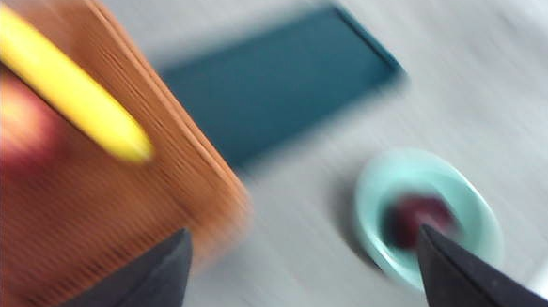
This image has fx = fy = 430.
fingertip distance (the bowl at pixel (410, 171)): 31.8 centimetres.
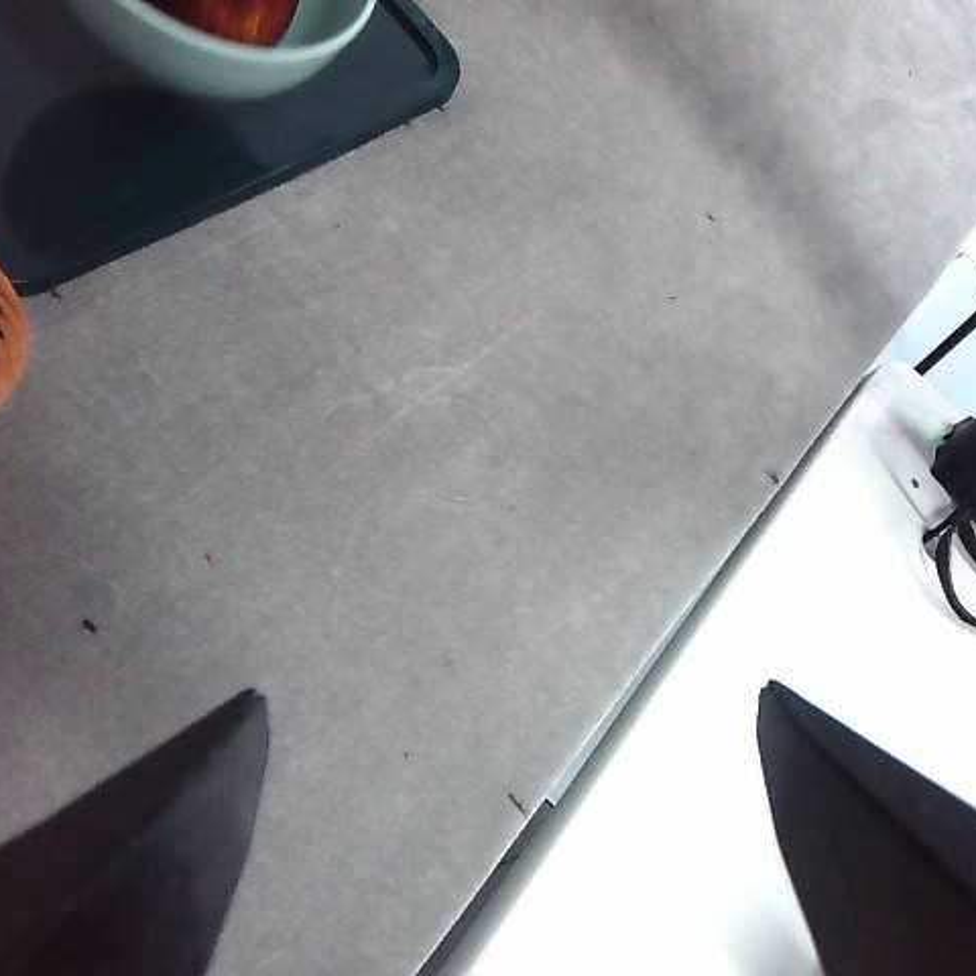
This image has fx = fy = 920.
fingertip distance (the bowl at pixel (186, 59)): 26.8 centimetres.
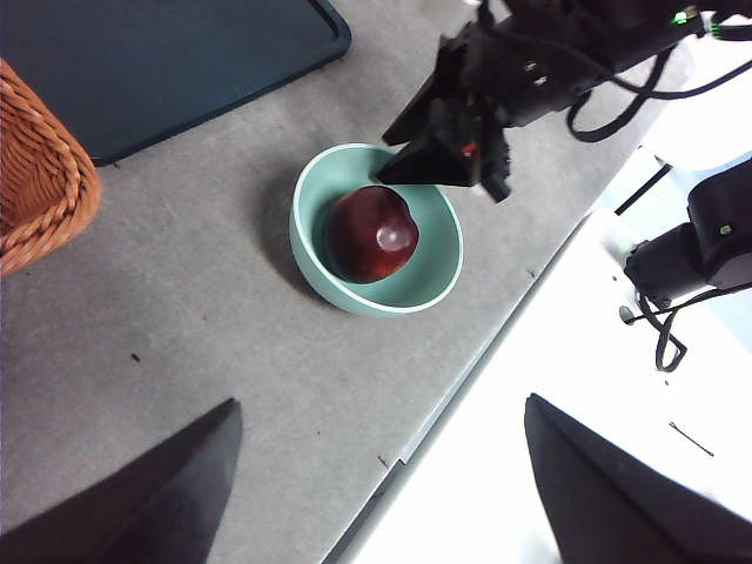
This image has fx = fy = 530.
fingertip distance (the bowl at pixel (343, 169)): 27.0 centimetres.
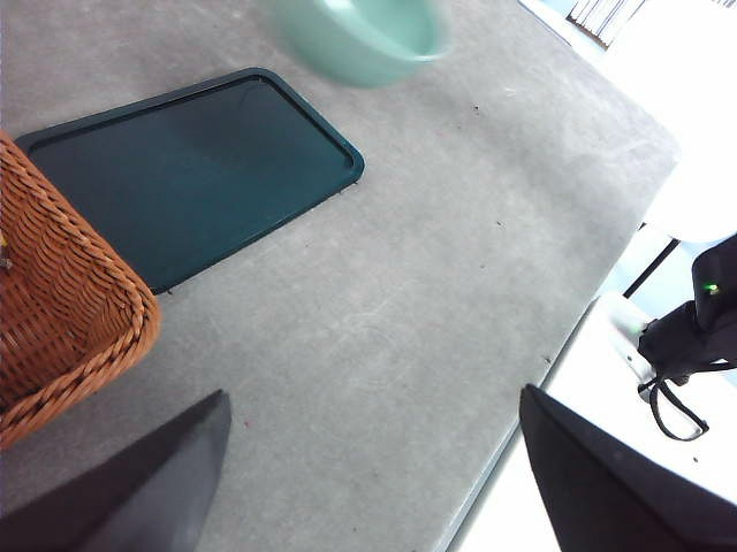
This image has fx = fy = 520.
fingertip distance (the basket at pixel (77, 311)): 27.1 centimetres.
